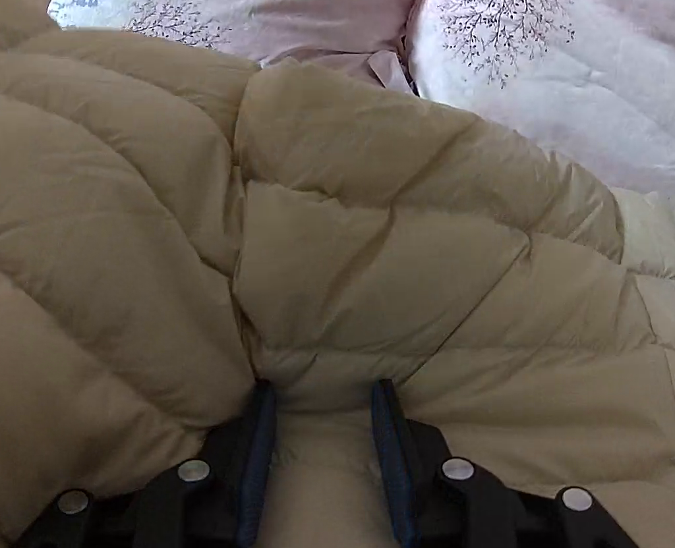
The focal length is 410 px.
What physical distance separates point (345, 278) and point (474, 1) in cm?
31.5

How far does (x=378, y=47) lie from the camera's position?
1.084 ft

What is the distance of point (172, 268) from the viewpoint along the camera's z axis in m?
0.093

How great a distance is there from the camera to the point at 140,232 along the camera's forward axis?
0.089 m

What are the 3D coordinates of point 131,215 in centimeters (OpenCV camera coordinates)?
(-5.0, -1.5, 8.9)

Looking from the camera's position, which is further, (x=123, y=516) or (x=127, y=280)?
(x=127, y=280)

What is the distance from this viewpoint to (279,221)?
0.364ft

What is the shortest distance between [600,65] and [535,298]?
0.273m

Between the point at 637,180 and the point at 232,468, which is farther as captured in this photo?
the point at 637,180

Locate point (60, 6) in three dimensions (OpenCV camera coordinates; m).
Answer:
(-0.298, -0.303, 0.296)

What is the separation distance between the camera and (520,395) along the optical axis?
11.4 cm

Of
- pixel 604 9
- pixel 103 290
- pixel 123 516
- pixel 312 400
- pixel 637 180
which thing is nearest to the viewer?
pixel 123 516

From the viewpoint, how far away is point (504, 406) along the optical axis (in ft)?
0.371

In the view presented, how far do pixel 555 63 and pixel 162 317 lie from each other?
34.5 centimetres

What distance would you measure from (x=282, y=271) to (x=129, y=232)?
4.1 cm

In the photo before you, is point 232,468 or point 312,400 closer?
point 232,468

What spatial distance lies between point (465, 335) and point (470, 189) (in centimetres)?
4.8

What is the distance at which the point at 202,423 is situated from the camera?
3.54 inches

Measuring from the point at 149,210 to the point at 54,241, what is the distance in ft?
0.084

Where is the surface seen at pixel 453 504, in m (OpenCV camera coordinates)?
(0.023, 0.044, 0.067)

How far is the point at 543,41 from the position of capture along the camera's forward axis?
267 mm

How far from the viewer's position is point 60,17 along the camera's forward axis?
298 millimetres

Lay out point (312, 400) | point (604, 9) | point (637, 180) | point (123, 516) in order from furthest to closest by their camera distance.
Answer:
1. point (637, 180)
2. point (604, 9)
3. point (312, 400)
4. point (123, 516)
